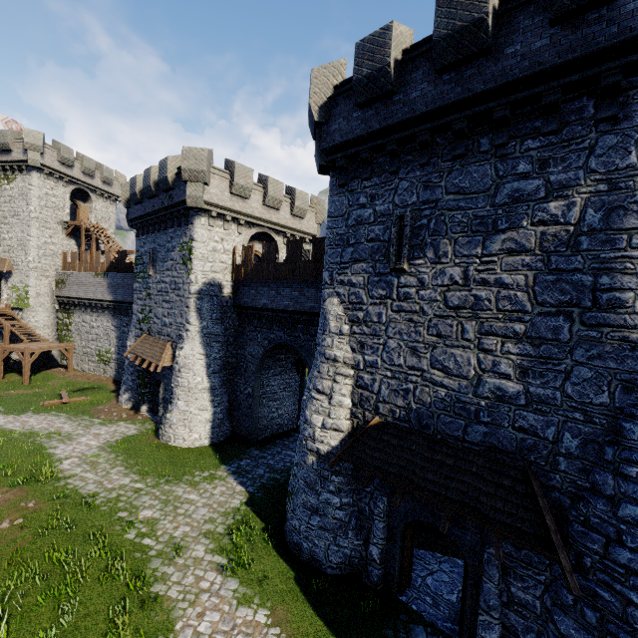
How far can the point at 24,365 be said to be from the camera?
2714 cm

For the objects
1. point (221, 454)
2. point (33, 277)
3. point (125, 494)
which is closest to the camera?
point (125, 494)

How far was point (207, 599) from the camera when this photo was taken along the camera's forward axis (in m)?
9.34

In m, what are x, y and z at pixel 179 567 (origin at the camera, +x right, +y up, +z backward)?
(-4.52, -8.09, -10.38)

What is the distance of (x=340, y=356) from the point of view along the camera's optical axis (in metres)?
11.2

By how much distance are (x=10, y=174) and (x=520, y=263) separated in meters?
45.0

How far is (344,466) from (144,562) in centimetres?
726

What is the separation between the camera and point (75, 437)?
19.0 meters

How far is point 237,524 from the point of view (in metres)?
12.5

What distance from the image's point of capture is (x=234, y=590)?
381 inches

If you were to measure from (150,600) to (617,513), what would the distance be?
11923 millimetres

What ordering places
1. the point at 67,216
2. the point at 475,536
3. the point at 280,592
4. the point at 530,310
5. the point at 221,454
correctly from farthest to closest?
the point at 67,216
the point at 221,454
the point at 280,592
the point at 475,536
the point at 530,310

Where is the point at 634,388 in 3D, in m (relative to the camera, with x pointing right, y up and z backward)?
(6.37, -1.40, -6.44)

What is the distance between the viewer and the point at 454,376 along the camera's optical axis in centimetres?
879

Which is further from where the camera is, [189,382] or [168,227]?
[168,227]

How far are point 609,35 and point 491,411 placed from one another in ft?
27.4

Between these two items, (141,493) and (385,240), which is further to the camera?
(141,493)

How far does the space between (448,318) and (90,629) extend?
1255cm

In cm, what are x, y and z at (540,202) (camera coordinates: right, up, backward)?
(523, 274, -752)

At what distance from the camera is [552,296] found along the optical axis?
735 cm

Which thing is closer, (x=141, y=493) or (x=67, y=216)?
(x=141, y=493)

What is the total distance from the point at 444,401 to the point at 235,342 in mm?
15301

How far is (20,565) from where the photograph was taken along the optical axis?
33.0 ft
